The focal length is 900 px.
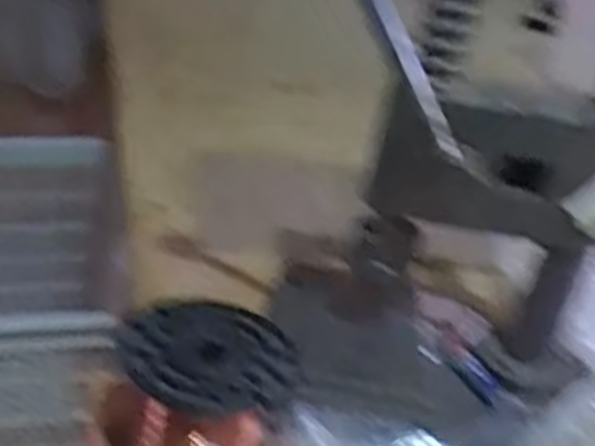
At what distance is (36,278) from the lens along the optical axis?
1208 millimetres

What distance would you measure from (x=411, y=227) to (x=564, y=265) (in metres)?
0.096

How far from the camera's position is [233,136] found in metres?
1.046

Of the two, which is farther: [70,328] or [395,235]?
[70,328]

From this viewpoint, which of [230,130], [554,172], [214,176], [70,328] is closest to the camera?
[554,172]

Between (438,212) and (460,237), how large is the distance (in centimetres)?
20.5

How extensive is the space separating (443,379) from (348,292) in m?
0.102

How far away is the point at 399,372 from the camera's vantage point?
1.878ft

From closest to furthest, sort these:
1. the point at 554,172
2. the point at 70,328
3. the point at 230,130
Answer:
the point at 554,172 < the point at 70,328 < the point at 230,130

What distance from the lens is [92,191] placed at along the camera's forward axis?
126.3 centimetres

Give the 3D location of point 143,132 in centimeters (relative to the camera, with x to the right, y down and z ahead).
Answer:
(-16.3, -9.5, 94.5)

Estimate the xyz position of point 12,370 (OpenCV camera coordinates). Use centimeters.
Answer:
(-26.4, 13.6, 80.3)

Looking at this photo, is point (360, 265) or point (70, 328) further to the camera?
point (70, 328)

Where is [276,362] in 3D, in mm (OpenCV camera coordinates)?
(-12, 75, 484)

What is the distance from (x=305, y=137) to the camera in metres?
1.119

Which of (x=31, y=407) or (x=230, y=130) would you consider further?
(x=230, y=130)

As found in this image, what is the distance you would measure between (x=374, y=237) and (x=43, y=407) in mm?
423

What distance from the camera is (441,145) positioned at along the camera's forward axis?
51.8 centimetres

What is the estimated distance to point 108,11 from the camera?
2.007 m

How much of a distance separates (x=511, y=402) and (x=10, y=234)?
2.576 ft

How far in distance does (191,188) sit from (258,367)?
476 mm

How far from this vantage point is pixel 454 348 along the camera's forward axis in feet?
2.109

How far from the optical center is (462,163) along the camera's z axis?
52.2 cm
